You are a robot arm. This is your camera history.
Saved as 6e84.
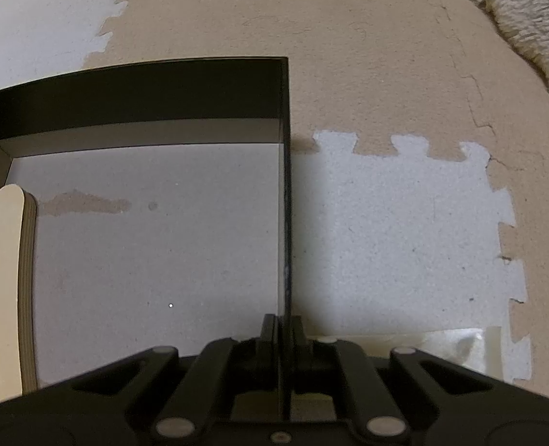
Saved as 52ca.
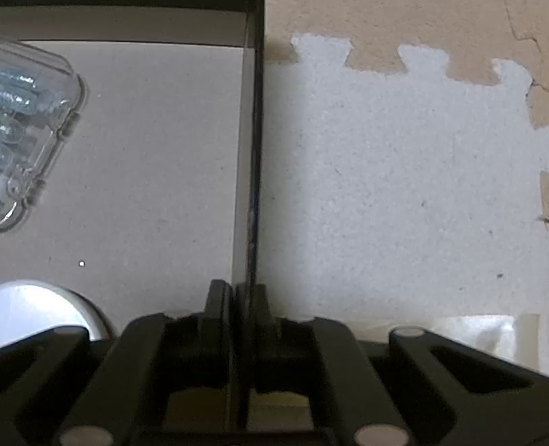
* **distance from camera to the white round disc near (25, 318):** 5.8 inches.
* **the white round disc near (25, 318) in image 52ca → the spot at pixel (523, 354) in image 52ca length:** 7.3 inches.
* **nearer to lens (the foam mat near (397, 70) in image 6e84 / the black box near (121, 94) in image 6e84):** The black box.
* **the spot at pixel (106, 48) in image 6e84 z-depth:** 9.5 inches.
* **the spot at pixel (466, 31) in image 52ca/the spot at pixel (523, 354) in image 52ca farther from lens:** The spot at pixel (466, 31) in image 52ca.
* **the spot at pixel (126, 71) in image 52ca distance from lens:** 7.4 inches.
